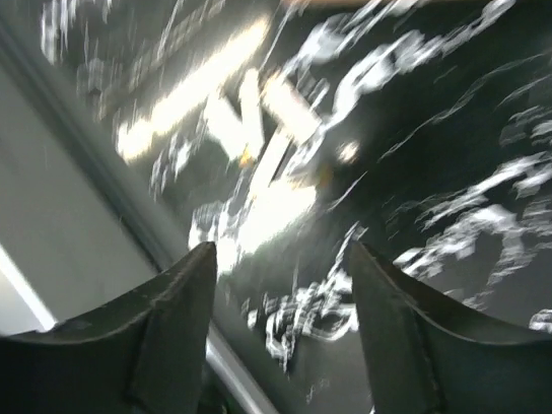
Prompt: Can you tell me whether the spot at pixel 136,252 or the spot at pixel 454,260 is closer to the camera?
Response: spot at pixel 454,260

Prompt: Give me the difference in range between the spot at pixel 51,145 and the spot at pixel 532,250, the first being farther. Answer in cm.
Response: 6.8

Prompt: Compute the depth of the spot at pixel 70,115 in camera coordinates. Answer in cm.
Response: 34.9

